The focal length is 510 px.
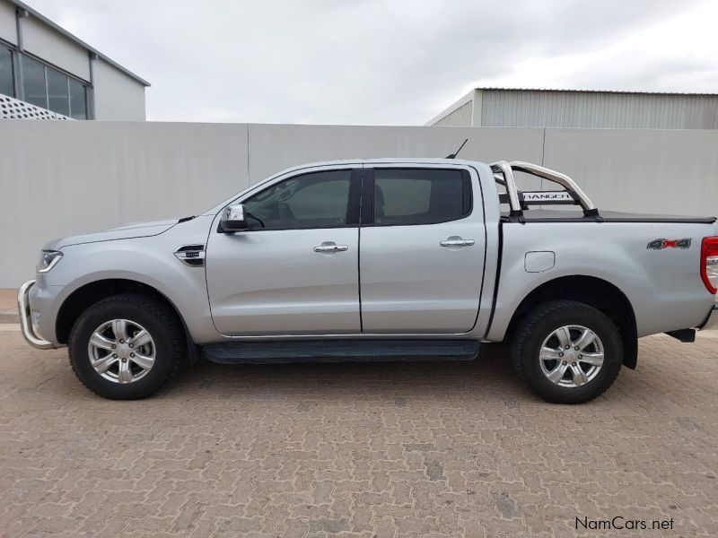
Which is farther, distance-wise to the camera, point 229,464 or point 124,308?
point 124,308

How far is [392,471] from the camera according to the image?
3018mm

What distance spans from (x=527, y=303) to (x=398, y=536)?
2.19 m

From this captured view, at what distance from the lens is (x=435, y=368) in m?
4.87

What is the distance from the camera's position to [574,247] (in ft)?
12.4

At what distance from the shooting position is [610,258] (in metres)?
3.76

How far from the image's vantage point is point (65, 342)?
4.09 metres

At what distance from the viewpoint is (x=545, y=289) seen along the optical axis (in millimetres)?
3982

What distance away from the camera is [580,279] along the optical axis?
3930 mm

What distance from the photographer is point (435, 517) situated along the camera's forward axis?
2.58 m

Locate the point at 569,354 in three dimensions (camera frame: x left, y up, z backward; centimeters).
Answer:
(-160, -65, -385)

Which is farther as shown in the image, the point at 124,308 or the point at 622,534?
the point at 124,308

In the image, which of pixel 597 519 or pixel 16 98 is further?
pixel 16 98

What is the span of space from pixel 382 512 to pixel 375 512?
4 cm

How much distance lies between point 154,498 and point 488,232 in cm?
279

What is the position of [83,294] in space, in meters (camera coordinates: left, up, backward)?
(2.20, -0.20, -4.05)

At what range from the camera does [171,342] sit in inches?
154

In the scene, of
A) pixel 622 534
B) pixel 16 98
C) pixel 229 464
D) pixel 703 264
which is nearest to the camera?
pixel 622 534

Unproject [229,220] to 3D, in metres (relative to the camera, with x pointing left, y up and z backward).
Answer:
(0.95, 0.36, -3.73)

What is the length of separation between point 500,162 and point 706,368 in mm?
2915

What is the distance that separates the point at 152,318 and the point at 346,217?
1679 mm

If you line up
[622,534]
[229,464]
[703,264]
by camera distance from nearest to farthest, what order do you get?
[622,534] → [229,464] → [703,264]

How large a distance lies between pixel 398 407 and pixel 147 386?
6.43ft
